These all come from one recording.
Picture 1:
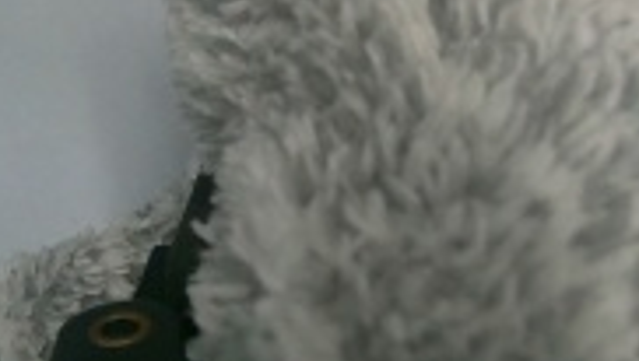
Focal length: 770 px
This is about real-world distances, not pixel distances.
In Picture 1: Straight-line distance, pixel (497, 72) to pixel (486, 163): 10 mm.
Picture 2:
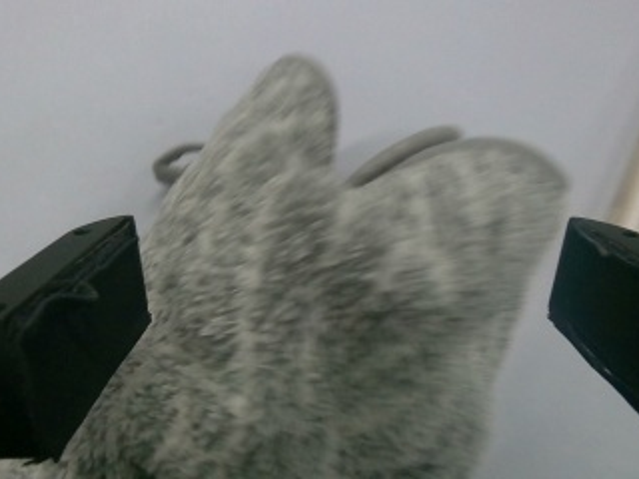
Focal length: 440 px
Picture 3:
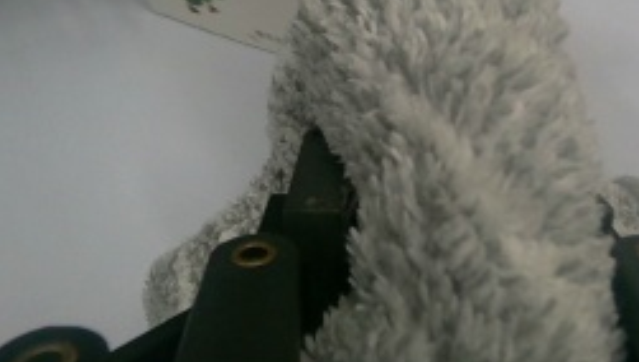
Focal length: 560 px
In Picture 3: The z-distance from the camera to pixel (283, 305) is 66 mm.
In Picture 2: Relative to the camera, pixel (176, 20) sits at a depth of 216 mm.
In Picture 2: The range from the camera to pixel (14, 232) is 177 mm.
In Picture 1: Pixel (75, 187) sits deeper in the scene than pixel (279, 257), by 76 mm.
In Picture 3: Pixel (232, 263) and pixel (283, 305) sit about 12 mm from each other.
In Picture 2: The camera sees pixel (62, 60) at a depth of 207 mm.
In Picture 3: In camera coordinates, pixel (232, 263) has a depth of 75 mm.
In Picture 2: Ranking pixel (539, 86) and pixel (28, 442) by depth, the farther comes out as pixel (539, 86).
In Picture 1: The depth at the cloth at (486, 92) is 68 mm.
